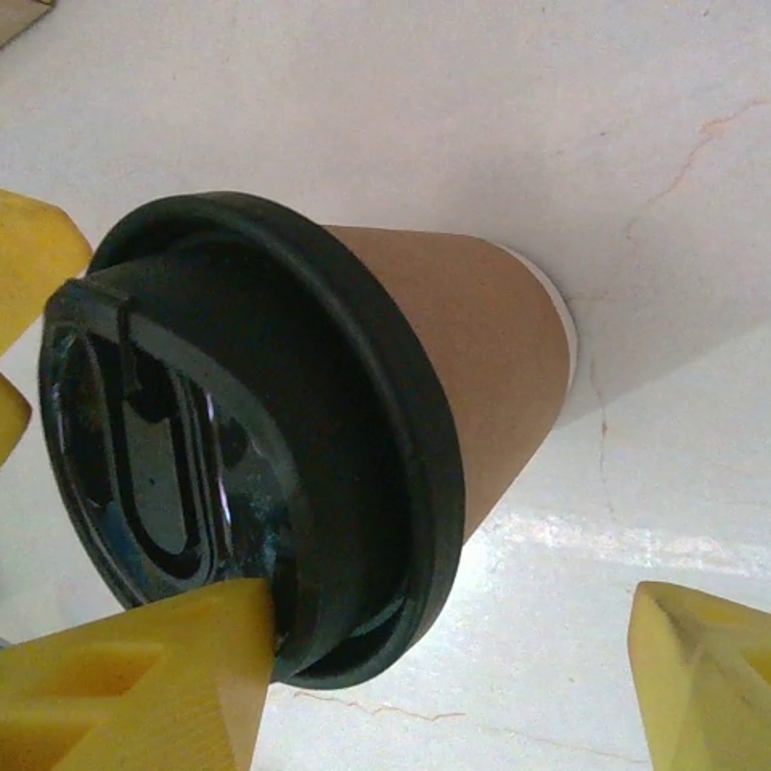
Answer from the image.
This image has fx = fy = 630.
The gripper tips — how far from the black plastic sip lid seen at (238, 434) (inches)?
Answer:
about 1.6 inches
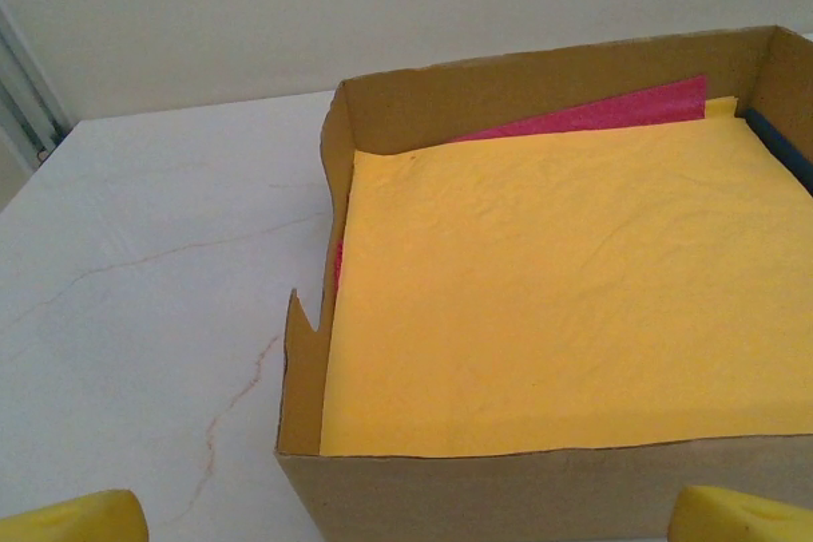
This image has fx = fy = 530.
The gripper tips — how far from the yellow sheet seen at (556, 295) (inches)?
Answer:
about 5.2 inches
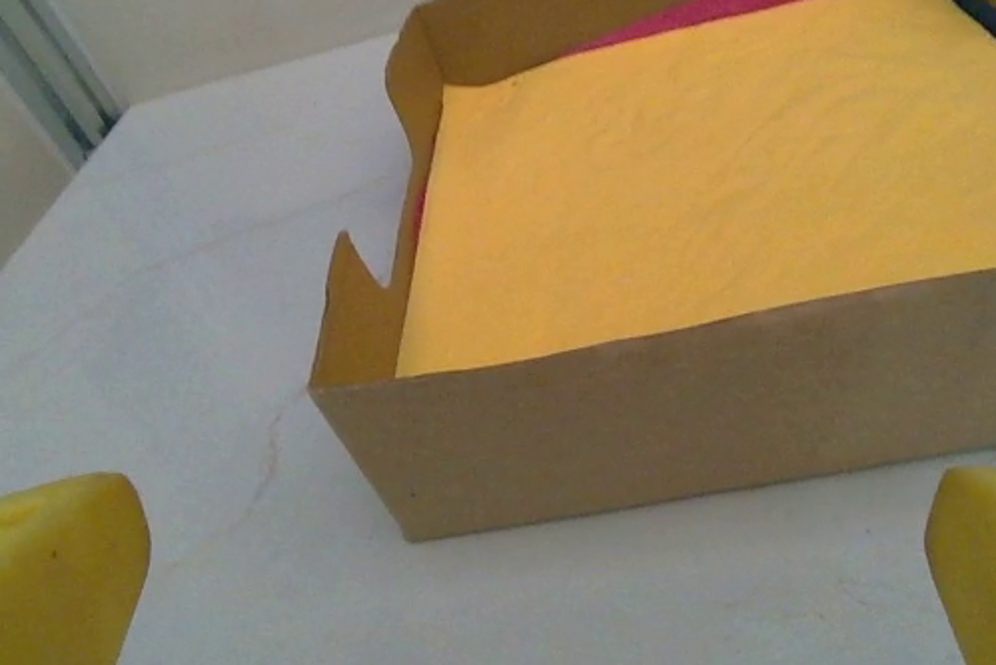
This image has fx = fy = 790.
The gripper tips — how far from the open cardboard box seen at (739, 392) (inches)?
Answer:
about 2.9 inches
